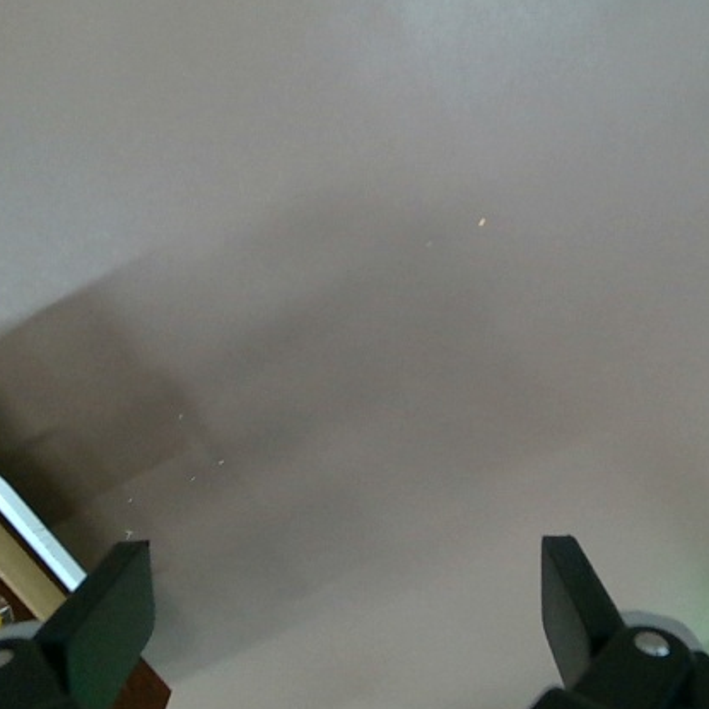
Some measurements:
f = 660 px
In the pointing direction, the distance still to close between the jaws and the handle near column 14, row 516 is 27.1 centimeters.
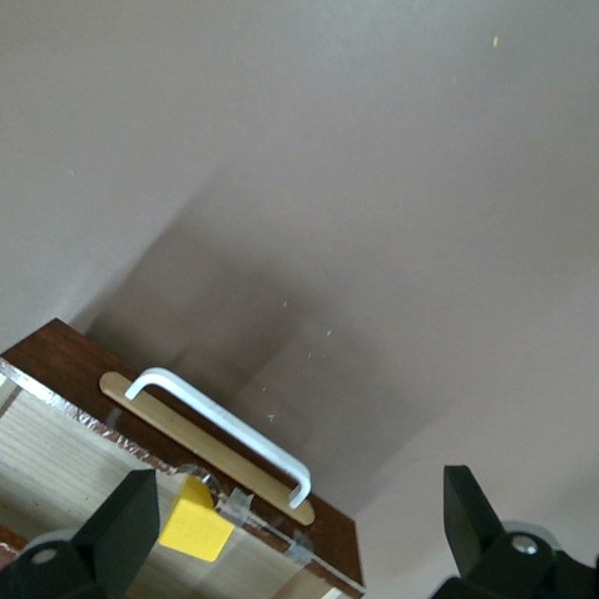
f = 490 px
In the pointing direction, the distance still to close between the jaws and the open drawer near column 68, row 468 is 23.9 centimeters.
